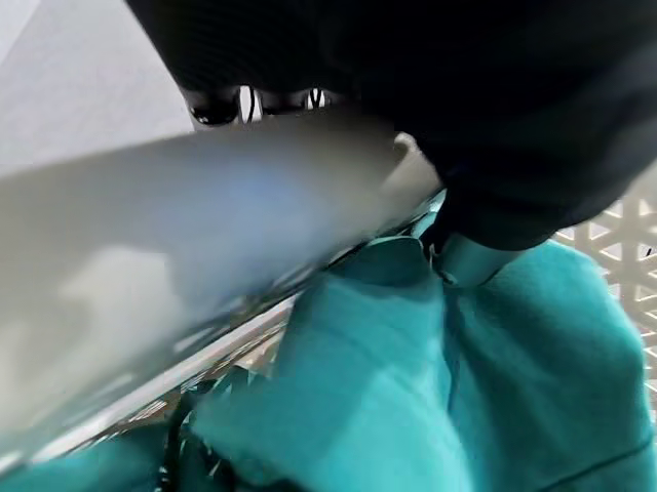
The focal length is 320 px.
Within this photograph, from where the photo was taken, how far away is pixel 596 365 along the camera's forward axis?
0.090 metres

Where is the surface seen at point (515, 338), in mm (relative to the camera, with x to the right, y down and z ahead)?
(55, 23, 98)

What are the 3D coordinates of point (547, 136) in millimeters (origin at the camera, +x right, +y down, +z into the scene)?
(43, -26, 65)

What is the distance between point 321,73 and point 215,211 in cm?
3.8

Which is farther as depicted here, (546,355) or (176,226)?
(546,355)

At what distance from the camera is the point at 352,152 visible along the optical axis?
0.093 meters

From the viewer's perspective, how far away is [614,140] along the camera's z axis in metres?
0.067

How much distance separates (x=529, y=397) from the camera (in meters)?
0.096

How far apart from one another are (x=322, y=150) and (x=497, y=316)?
7.3cm

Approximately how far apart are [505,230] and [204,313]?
7.5 centimetres

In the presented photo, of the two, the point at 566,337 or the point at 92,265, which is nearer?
the point at 92,265

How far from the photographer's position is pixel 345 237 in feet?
0.295

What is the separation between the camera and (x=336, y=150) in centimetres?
8.9

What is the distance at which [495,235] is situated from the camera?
83 mm

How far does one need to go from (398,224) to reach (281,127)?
49 mm

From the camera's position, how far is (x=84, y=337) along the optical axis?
0.054 m

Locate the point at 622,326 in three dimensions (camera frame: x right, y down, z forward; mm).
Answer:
(84, 18, 93)

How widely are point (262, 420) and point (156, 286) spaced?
4.1 cm

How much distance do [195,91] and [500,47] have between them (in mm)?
70

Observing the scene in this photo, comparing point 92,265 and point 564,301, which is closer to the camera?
point 92,265

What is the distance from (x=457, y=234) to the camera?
9.1cm
